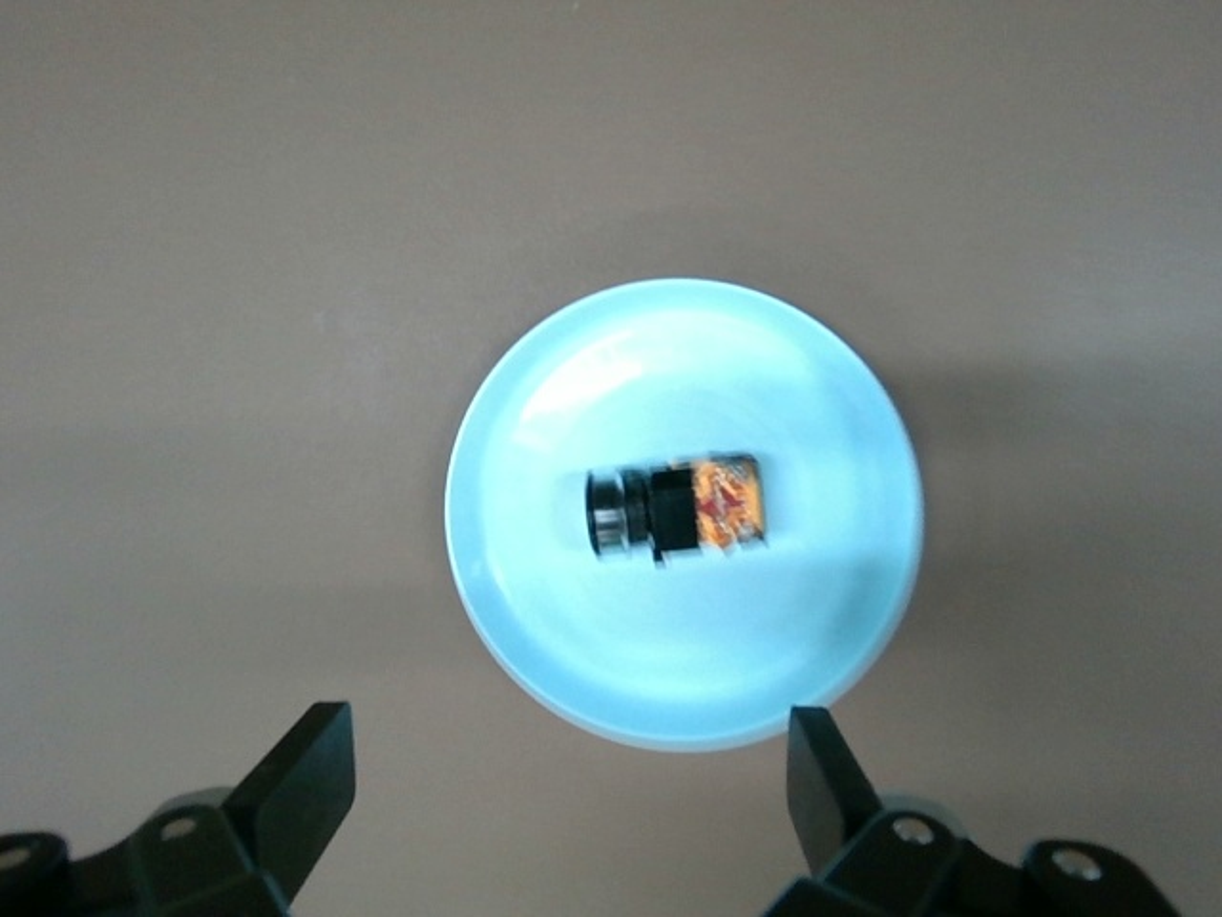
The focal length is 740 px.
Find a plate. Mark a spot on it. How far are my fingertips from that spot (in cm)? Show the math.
Where the fingertips would meet: at (570, 746), depth: about 16.4 cm
Plate: at (690, 650), depth: about 31.1 cm
Forward = object depth - fingertip depth = 31.1 - 16.4 = 14.7 cm
Right of the fingertips: about 4.1 cm
Down from the fingertips: about 1.5 cm
Straight-line distance = sqrt(forward^2 + right^2 + down^2) = sqrt(14.7^2 + 4.1^2 + 1.5^2) = 15.3 cm
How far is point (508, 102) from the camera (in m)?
0.299
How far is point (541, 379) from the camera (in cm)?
30.0
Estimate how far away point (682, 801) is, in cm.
32.3
